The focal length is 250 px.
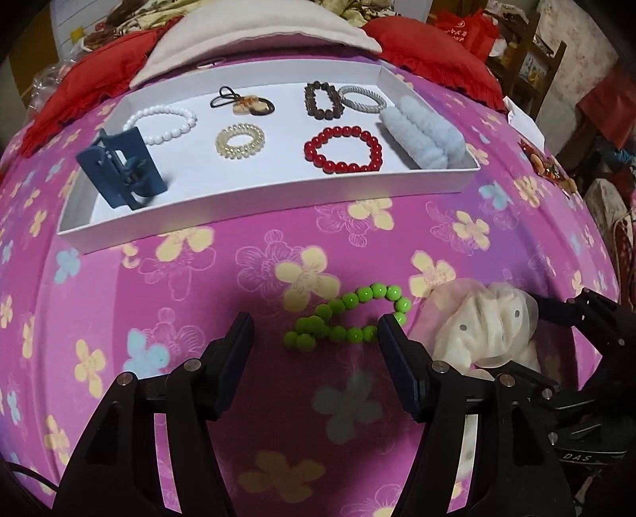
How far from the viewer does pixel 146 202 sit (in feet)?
0.501

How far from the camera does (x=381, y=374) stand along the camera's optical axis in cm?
12.2

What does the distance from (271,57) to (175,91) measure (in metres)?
0.192

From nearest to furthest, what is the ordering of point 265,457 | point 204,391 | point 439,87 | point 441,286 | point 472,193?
point 204,391
point 265,457
point 441,286
point 472,193
point 439,87

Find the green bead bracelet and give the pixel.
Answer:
[345, 320]

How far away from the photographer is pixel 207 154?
17.8 centimetres

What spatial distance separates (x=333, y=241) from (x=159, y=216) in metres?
0.112

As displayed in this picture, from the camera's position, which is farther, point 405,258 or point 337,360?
point 405,258

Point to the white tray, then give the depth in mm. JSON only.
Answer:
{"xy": [279, 191], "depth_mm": 139}

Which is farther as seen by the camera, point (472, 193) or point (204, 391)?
point (472, 193)

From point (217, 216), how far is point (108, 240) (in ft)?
0.285

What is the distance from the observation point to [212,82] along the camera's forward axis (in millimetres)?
218

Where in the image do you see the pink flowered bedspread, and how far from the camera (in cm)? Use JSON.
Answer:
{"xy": [159, 278], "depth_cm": 13.2}

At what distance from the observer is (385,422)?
4.33 inches

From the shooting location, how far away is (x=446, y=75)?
1.062ft

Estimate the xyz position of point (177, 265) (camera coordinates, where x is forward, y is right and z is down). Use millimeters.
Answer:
(137, -86, 3)

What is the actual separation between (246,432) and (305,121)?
249 millimetres

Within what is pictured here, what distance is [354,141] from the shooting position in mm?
201

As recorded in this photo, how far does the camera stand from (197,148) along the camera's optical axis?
0.181 m

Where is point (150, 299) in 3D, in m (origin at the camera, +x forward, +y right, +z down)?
(0.126, -0.101, 0.024)
